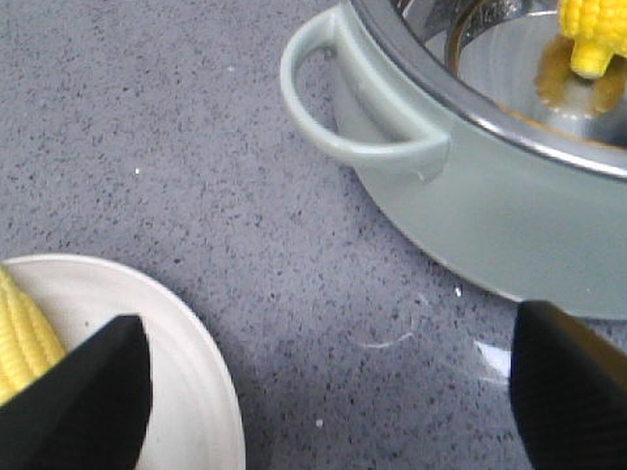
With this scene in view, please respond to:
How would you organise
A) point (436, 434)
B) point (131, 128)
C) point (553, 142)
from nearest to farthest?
point (553, 142), point (436, 434), point (131, 128)

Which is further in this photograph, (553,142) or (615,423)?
(553,142)

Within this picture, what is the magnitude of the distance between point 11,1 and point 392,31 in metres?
0.311

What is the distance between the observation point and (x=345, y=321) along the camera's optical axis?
0.315 metres

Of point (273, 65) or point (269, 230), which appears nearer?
point (269, 230)

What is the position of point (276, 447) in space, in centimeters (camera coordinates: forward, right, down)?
(29.5, -1.7, 9.3)

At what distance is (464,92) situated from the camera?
21.0 centimetres

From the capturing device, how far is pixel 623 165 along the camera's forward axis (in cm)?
19.2

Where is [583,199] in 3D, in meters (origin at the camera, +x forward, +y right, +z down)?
(0.201, 0.084, -0.011)

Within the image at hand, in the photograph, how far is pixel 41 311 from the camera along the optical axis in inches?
11.63

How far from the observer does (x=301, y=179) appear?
0.348 metres

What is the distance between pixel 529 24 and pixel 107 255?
258 millimetres

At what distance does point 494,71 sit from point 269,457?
0.725 feet

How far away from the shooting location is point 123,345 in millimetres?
109

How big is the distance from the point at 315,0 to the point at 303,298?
0.195 meters

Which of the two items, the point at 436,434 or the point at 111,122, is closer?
the point at 436,434

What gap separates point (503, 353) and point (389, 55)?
15.6 cm

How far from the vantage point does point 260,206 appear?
34.4 cm

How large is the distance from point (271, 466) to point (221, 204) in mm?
133

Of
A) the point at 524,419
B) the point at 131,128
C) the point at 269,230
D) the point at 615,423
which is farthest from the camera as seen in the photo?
the point at 131,128

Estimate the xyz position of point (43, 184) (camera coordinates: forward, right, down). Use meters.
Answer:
(0.361, -0.149, -0.028)

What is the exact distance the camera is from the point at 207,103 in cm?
37.5

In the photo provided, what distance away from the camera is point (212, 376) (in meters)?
0.288
